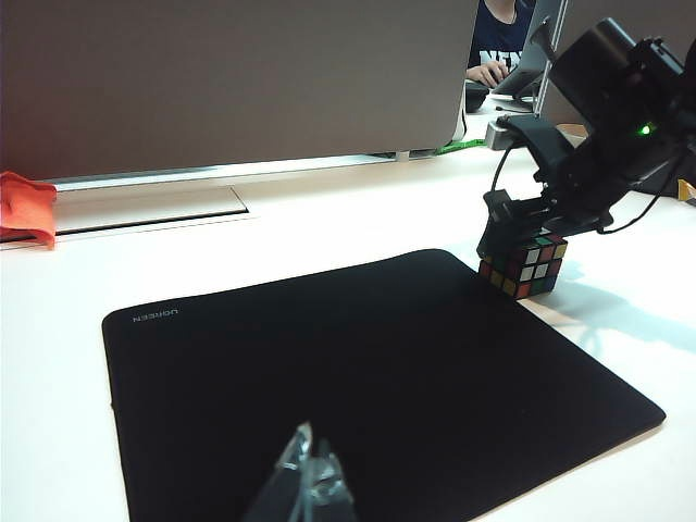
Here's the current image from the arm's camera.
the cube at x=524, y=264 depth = 47.6 centimeters
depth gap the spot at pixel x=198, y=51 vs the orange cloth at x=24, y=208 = 9.4 centimeters
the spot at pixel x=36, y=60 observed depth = 56.4 centimeters
